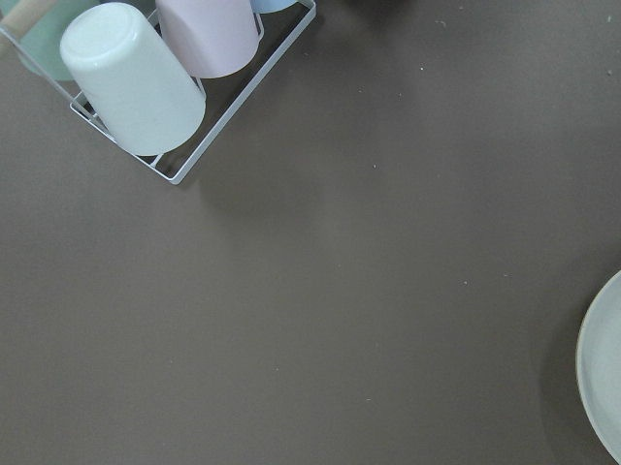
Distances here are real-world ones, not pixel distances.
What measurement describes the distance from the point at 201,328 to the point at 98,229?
0.137 meters

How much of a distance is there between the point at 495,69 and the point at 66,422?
0.511 meters

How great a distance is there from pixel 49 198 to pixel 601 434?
523 mm

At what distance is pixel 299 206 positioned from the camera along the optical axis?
420mm

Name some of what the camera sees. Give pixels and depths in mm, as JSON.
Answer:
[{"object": "cup rack", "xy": [176, 178], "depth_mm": 422}]

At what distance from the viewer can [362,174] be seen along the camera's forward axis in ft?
1.389

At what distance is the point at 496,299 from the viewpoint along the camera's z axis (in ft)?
1.300

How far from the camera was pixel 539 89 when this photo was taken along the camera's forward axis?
1.421ft

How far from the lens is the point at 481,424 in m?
0.377

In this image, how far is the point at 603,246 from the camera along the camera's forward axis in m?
0.402

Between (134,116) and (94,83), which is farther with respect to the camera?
(134,116)

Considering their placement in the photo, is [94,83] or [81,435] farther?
[81,435]

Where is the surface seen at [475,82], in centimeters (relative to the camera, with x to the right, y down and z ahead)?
(16.0, -14.8, 43.7)

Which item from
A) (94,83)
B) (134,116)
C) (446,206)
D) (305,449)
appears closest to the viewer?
(94,83)

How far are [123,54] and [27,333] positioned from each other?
0.278 m

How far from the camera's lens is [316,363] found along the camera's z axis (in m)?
0.392

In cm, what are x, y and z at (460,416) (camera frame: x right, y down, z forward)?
(12.6, 15.2, 37.9)

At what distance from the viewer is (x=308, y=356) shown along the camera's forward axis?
0.393 meters
